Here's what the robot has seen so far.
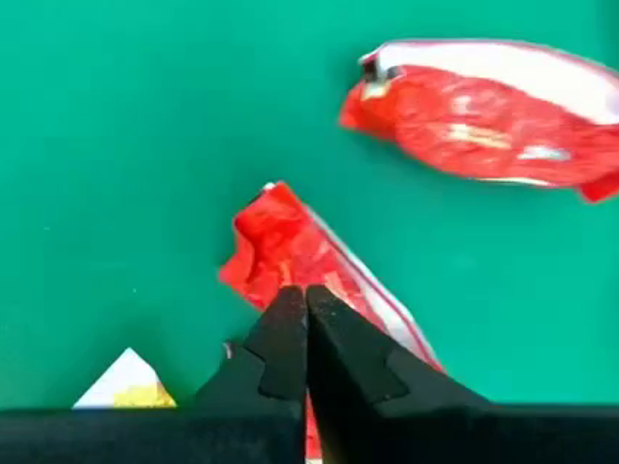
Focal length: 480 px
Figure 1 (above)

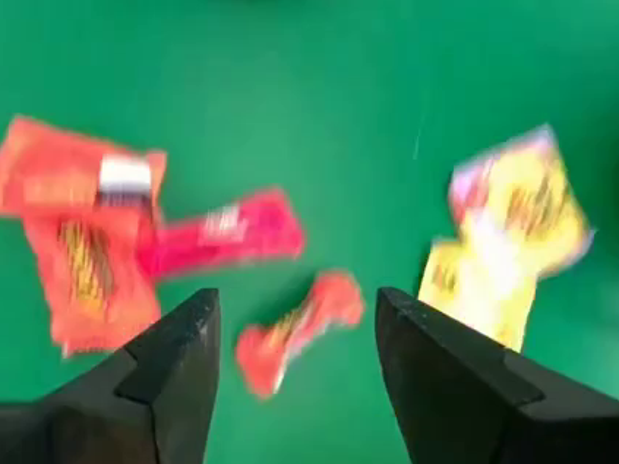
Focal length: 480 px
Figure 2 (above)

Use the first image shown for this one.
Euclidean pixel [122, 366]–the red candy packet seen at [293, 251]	2 in
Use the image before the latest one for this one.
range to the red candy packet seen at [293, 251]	5 in
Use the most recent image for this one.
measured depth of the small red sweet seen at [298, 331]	10 in
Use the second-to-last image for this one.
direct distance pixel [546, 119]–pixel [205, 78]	4 in
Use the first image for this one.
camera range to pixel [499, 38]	6 in
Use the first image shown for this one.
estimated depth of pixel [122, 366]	5 in
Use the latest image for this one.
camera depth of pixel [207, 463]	10 in
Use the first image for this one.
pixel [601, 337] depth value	7 in
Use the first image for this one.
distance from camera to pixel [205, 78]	5 in
